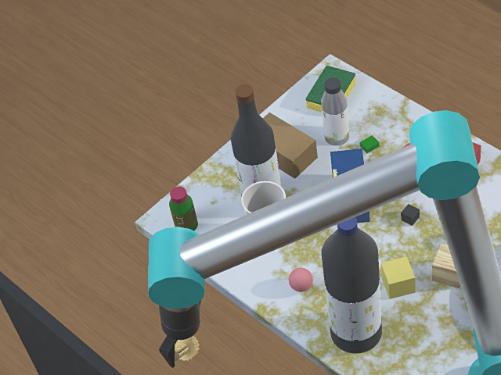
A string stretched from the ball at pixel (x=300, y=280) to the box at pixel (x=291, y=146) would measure 0.29 m.
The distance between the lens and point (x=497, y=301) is 1.64 m.
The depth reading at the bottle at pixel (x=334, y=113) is 2.17 m.
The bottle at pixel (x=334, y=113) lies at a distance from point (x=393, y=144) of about 0.14 m.
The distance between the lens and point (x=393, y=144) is 2.23 m.
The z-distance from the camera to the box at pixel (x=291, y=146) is 2.19 m.
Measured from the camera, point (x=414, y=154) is 1.41 m away.
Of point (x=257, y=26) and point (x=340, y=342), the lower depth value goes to point (x=340, y=342).
